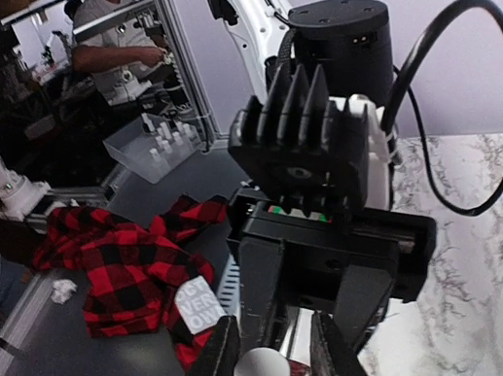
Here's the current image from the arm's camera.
Where does the white cap at (x=263, y=370) sit laterally compared with the fingertips? (Unit: cm)
Answer: 0.3 centimetres to the left
Camera-to-white cap at (x=263, y=370) range? (Unit: cm)
Answer: 8.0 centimetres
